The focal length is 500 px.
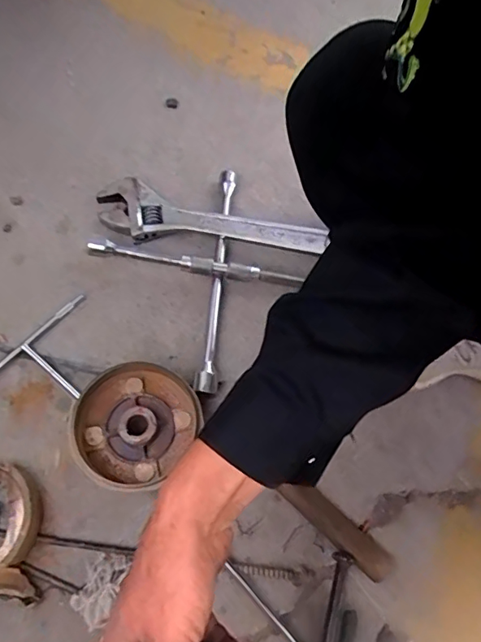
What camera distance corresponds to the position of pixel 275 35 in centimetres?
95.0

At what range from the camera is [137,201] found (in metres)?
0.699

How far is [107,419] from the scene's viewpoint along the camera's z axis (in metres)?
0.572

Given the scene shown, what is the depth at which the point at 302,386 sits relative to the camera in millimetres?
324

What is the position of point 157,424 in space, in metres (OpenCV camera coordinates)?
(-0.094, 0.117, 0.570)

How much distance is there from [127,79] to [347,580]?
922 millimetres

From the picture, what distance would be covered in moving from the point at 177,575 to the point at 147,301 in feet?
1.418

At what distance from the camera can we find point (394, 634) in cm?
53.2

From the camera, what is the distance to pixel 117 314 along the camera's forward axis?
0.657 meters

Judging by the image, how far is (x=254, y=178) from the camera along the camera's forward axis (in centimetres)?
78.1

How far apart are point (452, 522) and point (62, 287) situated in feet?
1.865

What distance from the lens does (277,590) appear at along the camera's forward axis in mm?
538

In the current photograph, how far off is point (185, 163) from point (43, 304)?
0.304 meters

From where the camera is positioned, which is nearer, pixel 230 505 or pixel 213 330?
pixel 230 505

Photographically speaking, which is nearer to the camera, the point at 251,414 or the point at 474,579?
the point at 251,414

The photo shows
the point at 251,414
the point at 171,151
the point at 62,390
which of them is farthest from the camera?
the point at 171,151

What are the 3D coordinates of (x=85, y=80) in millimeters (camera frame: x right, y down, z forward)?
(-274, -427, 890)

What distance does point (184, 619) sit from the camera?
0.280m

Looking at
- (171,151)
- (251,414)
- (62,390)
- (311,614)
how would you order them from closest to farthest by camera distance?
(251,414) < (311,614) < (62,390) < (171,151)

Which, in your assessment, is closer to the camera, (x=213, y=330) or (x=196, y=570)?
(x=196, y=570)

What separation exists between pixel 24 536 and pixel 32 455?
3.57 inches

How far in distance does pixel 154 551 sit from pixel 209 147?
0.651 m

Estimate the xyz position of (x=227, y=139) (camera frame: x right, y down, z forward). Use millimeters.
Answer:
(-20, -293, 811)
